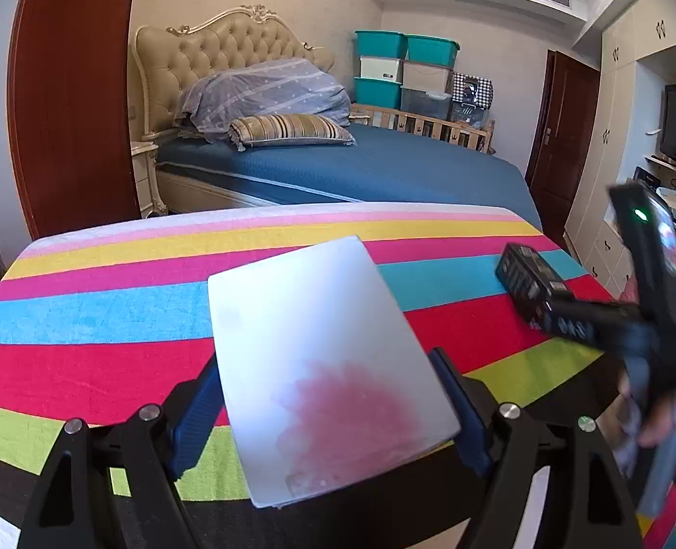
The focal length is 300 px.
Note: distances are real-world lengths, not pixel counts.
A straight line from point 363,200 to point 279,67 would be 1.34 m long.
Weighing point 363,200 against point 279,67 for camera distance, the nearer is point 363,200.
From the camera's viewpoint, the farther of point 453,495 and point 453,100 is point 453,100.
Between point 531,249 and point 485,98, the one more in the foreground is point 531,249.
From the look of it, point 311,43 is 2.28 m from the camera.
